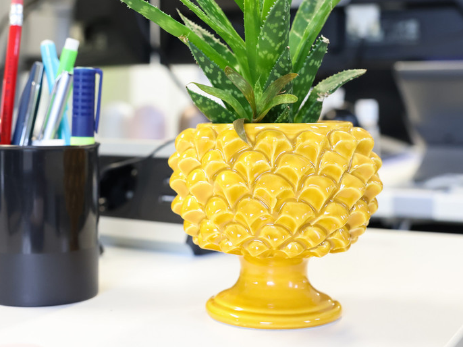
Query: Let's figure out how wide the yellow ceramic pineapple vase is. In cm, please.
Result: My estimate is 12.1 centimeters.
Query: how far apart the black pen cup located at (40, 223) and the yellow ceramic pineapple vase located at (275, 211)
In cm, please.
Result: About 14.7 centimeters.
